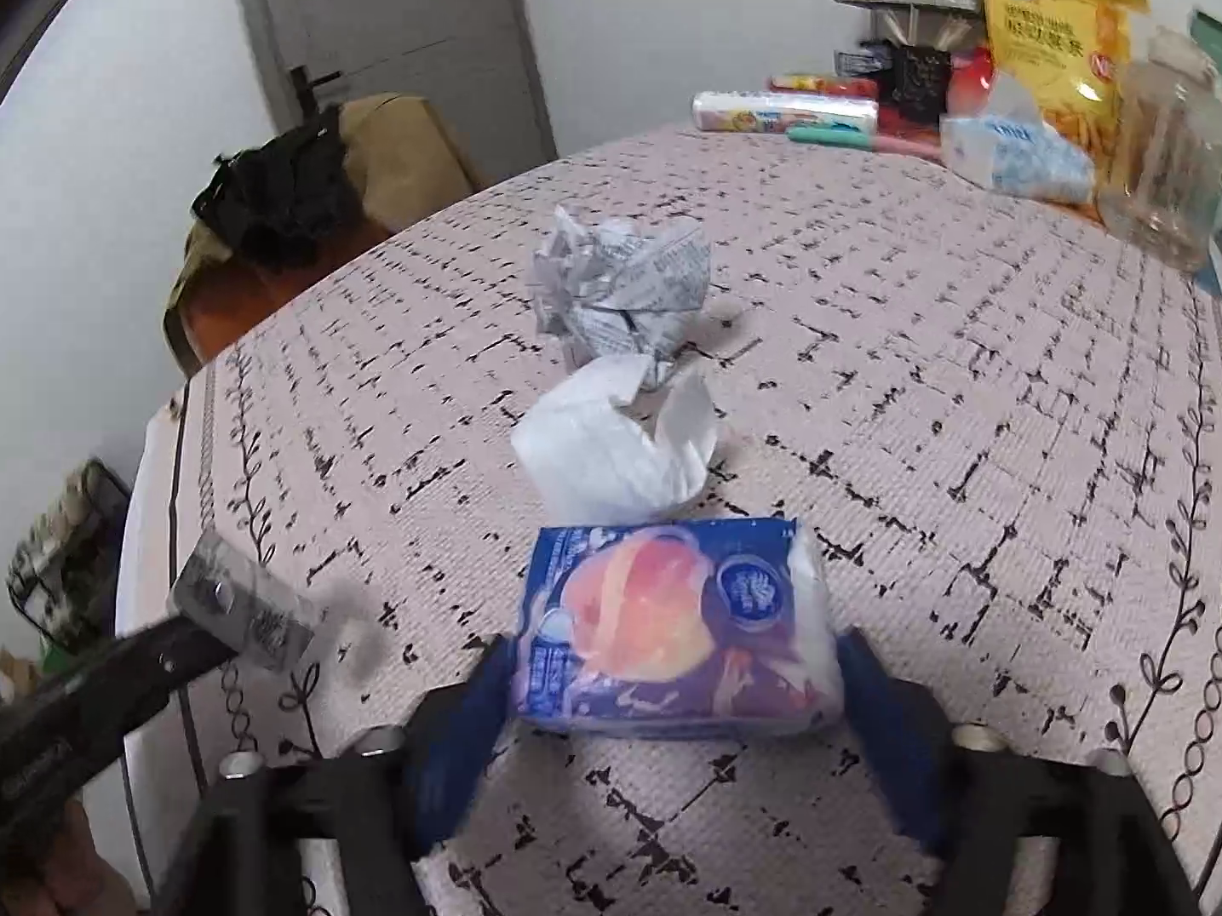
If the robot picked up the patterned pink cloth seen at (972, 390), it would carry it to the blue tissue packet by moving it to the left in the frame.
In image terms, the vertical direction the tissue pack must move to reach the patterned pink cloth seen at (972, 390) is down.
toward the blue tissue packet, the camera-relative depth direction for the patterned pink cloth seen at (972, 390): closer
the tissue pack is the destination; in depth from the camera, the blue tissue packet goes farther
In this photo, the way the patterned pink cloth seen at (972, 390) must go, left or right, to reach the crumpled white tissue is left.
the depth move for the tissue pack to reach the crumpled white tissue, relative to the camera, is closer
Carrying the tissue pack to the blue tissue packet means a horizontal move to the left in the frame.
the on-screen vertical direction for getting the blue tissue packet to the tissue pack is up
